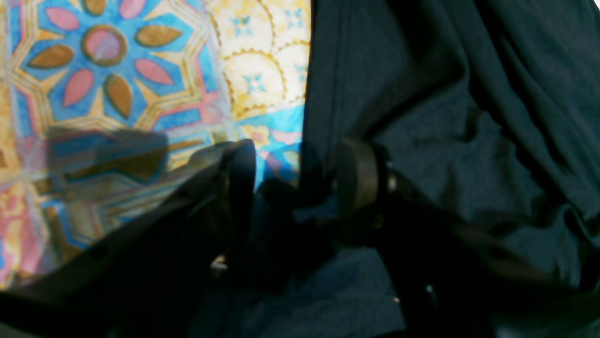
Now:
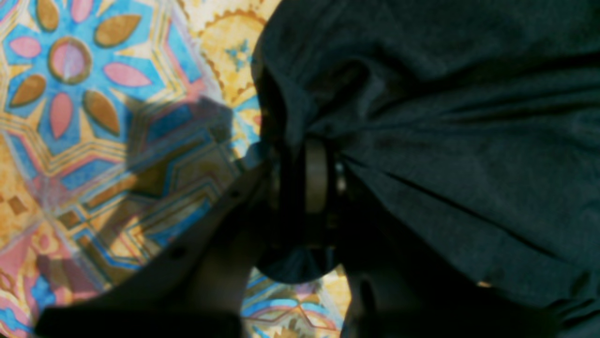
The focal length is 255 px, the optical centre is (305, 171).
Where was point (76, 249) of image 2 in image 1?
[39, 217]
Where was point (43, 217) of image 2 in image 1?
[19, 178]
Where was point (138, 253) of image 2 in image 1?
[102, 234]
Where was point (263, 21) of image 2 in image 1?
[278, 63]
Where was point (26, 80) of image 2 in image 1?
[53, 47]
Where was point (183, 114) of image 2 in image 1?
[192, 115]
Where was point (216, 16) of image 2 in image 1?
[243, 49]
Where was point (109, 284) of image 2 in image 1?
[58, 262]
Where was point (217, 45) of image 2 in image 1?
[237, 70]
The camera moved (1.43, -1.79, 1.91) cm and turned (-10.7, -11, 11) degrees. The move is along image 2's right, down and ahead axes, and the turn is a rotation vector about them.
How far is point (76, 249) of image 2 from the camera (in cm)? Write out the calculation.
In image 1: (39, 217)
Lens distortion: small
With the camera's turn undone = (39, 217) rotated by (10.7, 11, -11) degrees = (137, 203)
Shift in x = 137 - 76 = 61 px
Pixels from centre = 137 - 305 = -168 px
Depth = (focal length * move right - pixels from centre * move ahead) / shift = (255 * 1.43 - (-168) * 1.91) / 61 = (364.65 - (-320.88)) / 61 = 685.53 / 61 = 11.2 cm
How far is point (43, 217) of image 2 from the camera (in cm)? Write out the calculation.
In image 1: (19, 178)
Lens distortion: too large to triangulate
Estimated depth ~ 11.0 cm
